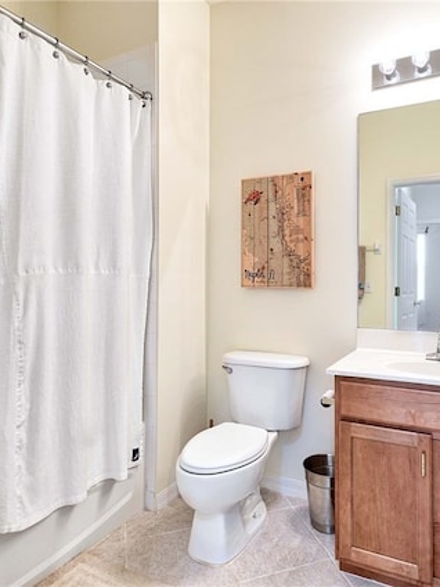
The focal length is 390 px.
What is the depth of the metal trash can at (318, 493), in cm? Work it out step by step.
Endpoints: (317, 453), (322, 533)
Actual span ≈ 37.5 cm
Span in the image = √((322 − 317)² + (533 − 453)²) = 80 px
Depth = focal length × actual span / span in the image = 390 × 37.5 / 80 = 182.8 cm
